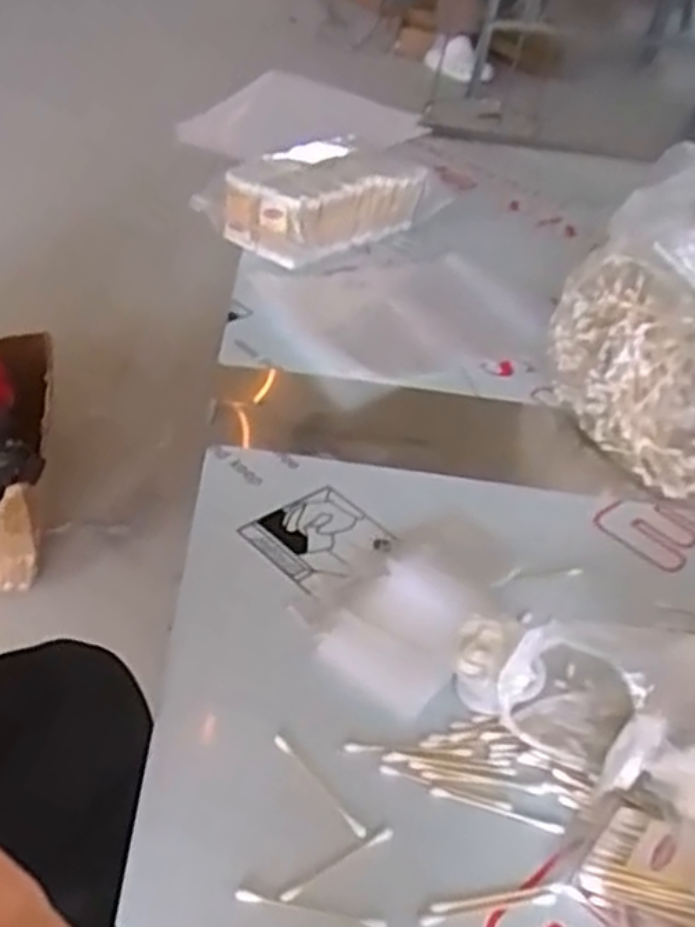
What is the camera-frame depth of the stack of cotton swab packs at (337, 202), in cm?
105.5
